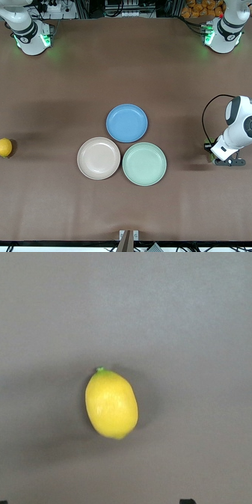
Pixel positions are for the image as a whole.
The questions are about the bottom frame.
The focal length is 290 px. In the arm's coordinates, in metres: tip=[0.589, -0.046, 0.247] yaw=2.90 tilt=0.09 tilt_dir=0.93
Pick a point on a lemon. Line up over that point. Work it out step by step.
Lemon: pixel (112, 404)
Spot straight below the gripper: (108, 418)
Error right in the picture ≈ 0.005 m
Error up in the picture ≈ 0.017 m
Picture right, in the arm's axes = (cos(yaw), sin(yaw)) = (cos(2.90), sin(2.90)) = (-0.971, 0.239)
Picture up, in the arm's axes = (-sin(yaw), cos(yaw)) = (-0.239, -0.971)
Move = error right * picture right + error up * picture up = 0.005 * (-0.971, 0.239) + 0.017 * (-0.239, -0.971) = (-0.009, -0.015) m
Goal = tip + move = (0.589, -0.046) + (-0.009, -0.015) = (0.580, -0.061) m
Length of the move = sqrt((-0.009)^2 + (-0.015)^2) = 0.017 m
Already lined up (within 0.02 m)? 0.017 < 0.02, so yes
